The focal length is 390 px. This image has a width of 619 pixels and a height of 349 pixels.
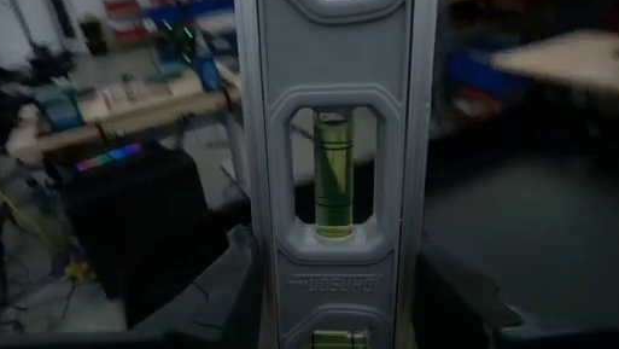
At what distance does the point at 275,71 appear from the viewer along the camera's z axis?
0.085 m

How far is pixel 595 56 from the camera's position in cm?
195.7

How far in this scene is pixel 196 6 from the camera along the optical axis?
358.6cm

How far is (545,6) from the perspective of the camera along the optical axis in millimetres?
2716

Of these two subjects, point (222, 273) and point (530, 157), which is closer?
point (222, 273)

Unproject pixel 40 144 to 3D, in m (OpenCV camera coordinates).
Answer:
(-1.201, -0.135, 1.682)

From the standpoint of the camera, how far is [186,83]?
80.29 inches

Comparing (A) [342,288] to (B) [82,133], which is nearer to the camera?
(A) [342,288]

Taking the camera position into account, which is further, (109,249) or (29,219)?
(29,219)

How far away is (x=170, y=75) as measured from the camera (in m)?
2.157

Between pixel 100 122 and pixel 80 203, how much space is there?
1.333ft

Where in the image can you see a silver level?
(339, 146)

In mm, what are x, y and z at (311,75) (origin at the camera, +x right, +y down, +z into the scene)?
(0, -21, 84)

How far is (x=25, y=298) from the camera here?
1872mm

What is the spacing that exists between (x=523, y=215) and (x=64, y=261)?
7.623ft

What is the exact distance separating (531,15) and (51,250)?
338.6 cm

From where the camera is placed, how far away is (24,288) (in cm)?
194.0

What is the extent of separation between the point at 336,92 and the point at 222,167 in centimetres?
236.0
